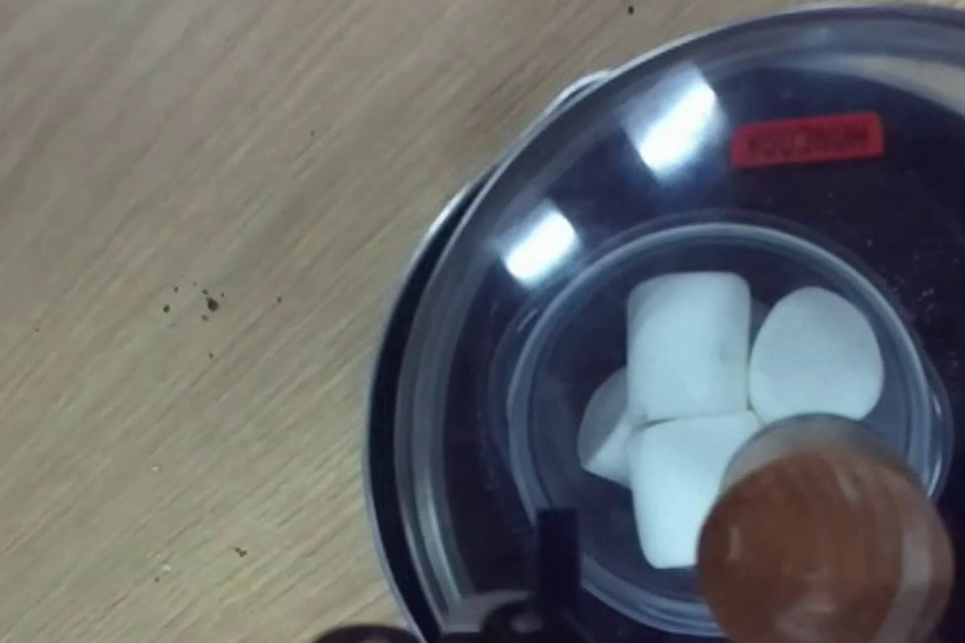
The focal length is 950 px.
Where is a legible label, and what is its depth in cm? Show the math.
Pixel: (834, 138)
Edges: (732, 146), (881, 134)
Apparent size = √((881 - 732)² + (146 - 134)²) = 149 px
Physical size ≈ 2.7 cm
Distance from the camera = focal length · physical size / apparent size = 950 · 2.7 / 149 = 17.2 cm
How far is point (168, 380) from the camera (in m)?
0.297
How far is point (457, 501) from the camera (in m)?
0.206
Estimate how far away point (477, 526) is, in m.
0.209
